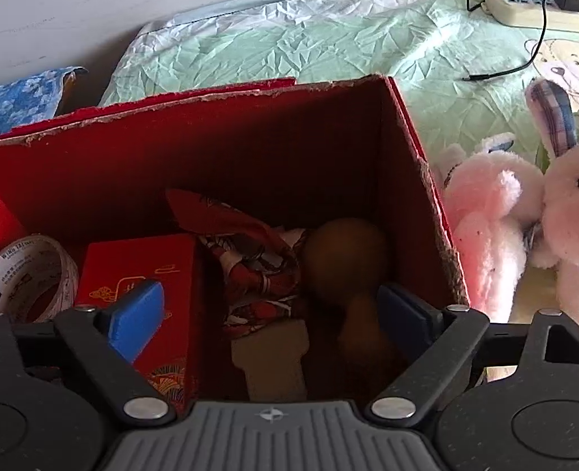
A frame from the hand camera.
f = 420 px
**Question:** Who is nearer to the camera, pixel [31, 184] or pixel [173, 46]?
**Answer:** Pixel [31, 184]

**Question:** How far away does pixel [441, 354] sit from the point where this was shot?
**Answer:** 7.6 cm

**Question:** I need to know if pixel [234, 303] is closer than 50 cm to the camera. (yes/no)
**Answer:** Yes

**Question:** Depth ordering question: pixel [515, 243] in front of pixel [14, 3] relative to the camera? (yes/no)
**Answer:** Yes

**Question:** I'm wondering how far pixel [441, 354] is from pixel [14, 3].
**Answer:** 73.6 cm

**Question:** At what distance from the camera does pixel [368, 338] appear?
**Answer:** 21.9 cm

